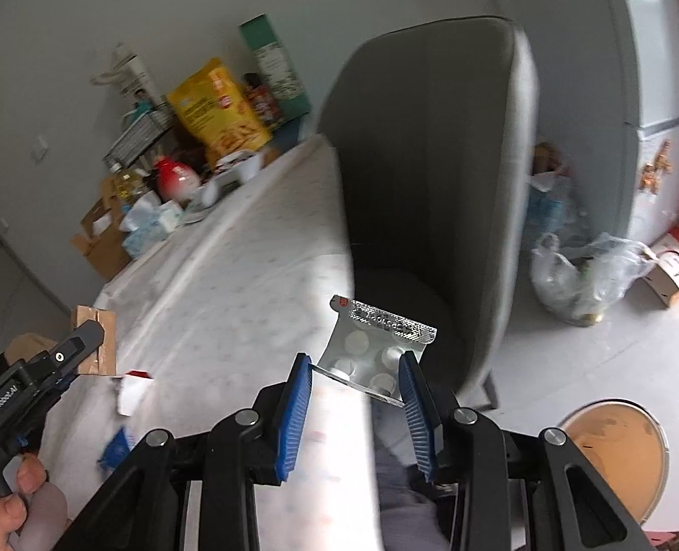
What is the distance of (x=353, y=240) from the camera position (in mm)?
660

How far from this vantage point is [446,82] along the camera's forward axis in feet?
0.985

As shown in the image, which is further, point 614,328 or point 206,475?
point 614,328

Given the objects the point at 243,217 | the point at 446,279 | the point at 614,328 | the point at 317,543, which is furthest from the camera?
the point at 614,328

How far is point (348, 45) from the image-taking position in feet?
2.448

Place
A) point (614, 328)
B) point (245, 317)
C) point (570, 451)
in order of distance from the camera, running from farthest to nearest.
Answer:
point (614, 328) → point (245, 317) → point (570, 451)

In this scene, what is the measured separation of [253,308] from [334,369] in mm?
176

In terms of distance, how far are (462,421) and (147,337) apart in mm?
408

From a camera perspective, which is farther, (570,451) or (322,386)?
(322,386)

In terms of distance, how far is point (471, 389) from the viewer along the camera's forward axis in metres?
0.417

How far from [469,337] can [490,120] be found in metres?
0.260

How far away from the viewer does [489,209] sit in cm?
23.8

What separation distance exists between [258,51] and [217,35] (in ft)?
0.610

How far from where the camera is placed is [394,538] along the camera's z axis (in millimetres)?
140

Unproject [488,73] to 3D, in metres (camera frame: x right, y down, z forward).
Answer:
(0.137, -0.193, 0.219)

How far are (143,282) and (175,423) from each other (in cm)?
36.2

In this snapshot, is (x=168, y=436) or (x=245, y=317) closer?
(x=168, y=436)

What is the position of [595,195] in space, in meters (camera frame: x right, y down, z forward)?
(0.795, -0.258, 0.688)

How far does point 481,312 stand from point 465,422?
0.855 feet

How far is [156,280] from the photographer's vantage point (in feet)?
1.391

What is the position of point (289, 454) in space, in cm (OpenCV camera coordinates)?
(-1.3, 4.6, 6.9)

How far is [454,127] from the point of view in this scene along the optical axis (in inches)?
11.82

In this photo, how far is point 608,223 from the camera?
0.669 meters
